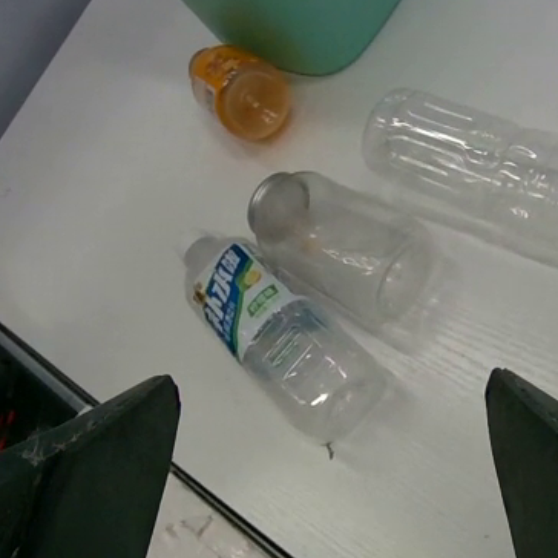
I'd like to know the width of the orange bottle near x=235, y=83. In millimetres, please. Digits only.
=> 57
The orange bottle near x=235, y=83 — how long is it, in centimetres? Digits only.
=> 9.1
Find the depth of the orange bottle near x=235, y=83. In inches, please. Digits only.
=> 18.4
